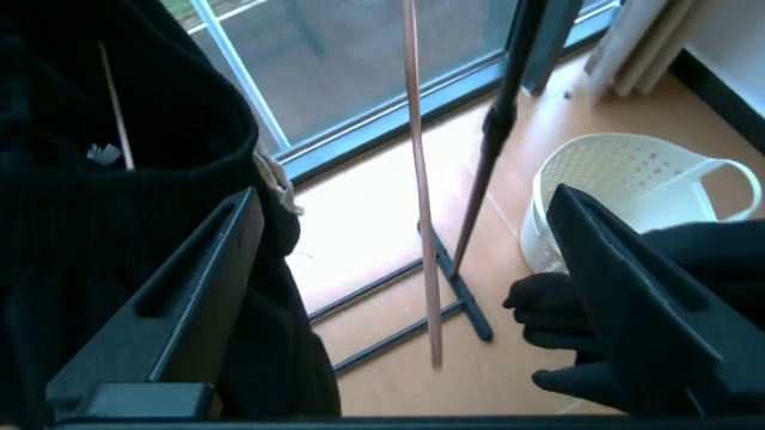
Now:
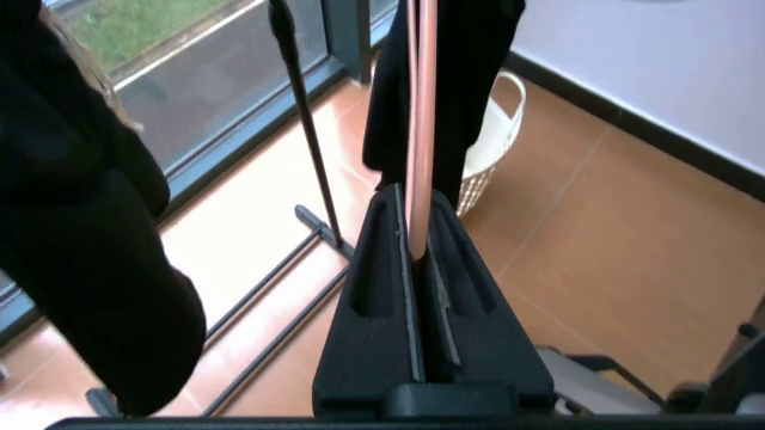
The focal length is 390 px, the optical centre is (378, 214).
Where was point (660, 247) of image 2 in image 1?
out of view
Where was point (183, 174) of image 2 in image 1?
[321, 149]
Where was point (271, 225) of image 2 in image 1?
[390, 229]
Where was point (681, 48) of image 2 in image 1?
out of view
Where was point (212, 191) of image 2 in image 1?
[343, 173]
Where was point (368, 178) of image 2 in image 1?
[505, 209]
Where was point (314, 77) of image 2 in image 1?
[481, 74]
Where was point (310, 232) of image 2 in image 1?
[426, 250]
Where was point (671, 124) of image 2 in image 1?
out of view
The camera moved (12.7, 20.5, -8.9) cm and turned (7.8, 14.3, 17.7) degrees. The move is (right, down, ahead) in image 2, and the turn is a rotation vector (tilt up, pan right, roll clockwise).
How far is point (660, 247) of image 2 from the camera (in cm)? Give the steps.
Match in image 1: out of view, so can't triangulate
Estimated depth: about 118.2 cm
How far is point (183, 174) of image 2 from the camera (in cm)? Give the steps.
Match in image 1: (321, 149)
Lens distortion: small
Without the rotation = (321, 149) rotated by (-7.8, -14.3, -17.7) degrees = (208, 237)
Disparity in y = 237 - 174 = 63 px
Pixels from centre = 237 - 214 = 23 px
Depth = (focal length * move down - pixels from centre * move ahead) / disparity = (390 * 20.5 - 23 * (-8.9)) / 63 = (7995 - (-204.7)) / 63 = 8199.7 / 63 = 130.2 cm
